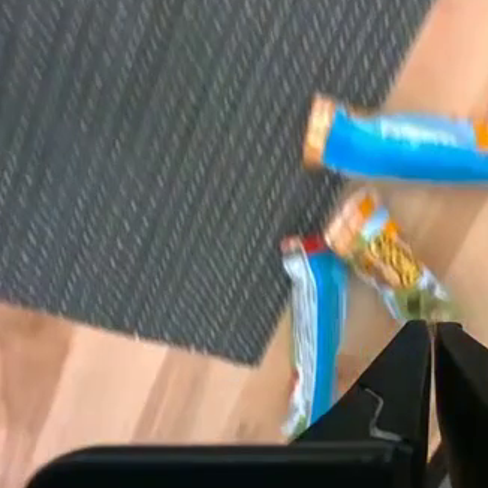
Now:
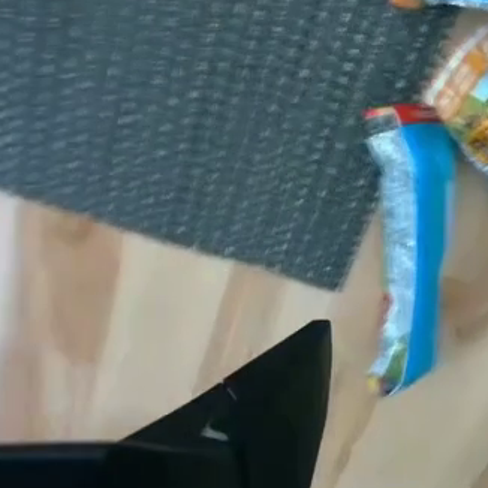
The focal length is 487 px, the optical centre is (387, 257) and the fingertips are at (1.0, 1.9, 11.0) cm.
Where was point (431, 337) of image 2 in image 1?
[328, 399]
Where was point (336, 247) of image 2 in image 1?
[254, 334]
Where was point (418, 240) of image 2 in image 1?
[318, 333]
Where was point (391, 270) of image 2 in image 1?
[298, 353]
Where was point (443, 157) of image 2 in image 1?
[338, 276]
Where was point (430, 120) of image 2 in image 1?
[329, 251]
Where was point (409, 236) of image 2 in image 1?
[312, 331]
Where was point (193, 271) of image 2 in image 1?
[134, 353]
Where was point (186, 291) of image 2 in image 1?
[126, 369]
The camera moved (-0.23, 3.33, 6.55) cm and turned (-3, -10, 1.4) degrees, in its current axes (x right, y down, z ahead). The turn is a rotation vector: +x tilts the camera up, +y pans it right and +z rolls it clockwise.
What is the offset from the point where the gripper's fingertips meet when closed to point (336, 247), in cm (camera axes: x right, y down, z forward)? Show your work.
Same point in image 1: (254, 334)
Lens distortion: small
Without the rotation = (254, 334) rotated by (3, 10, -1.4) degrees = (344, 308)
Parallax in y = 308 - 247 = 61 px
Pixels from centre = 308 - 257 = 51 px
Depth = (focal length × move down - pixels from centre × move ahead) / parallax = (487 × 3.33 - 51 × 6.55) / 61 = (1621.71 - 334.05) / 61 = 1287.66 / 61 = 21.1 cm
Right of the camera = (x - centre x) × depth / focal length = (336 - 387) × 21.1 / 487 = -2.2 cm
Down from the camera = (y - centre y) × depth / focal length = (247 - 257) × 21.1 / 487 = -0.4 cm
From the fingertips = (right, down, depth) - fingertips = (-2.2, -0.4, 21.1) - (1.0, 1.9, 11.0) = (-3.2, -2.3, 10.1) cm
Is that point where the fingertips would close? no
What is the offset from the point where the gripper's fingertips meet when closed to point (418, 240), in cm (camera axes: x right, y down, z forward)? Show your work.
Same point in image 1: (318, 333)
Lens distortion: small
Without the rotation = (318, 333) rotated by (3, 10, -1.4) degrees = (405, 307)
Parallax in y = 307 - 240 = 67 px
Pixels from centre = 307 - 257 = 50 px
Depth = (focal length × move down - pixels from centre × move ahead) / parallax = (487 × 3.33 - 50 × 6.55) / 67 = (1621.71 - 327.5) / 67 = 1294.21 / 67 = 19.3 cm
Right of the camera = (x - centre x) × depth / focal length = (418 - 387) × 19.3 / 487 = 1.2 cm
Down from the camera = (y - centre y) × depth / focal length = (240 - 257) × 19.3 / 487 = -0.7 cm
From the fingertips = (right, down, depth) - fingertips = (1.2, -0.7, 19.3) - (1.0, 1.9, 11.0) = (0.2, -2.6, 8.3) cm
Is that point where the fingertips would close? no
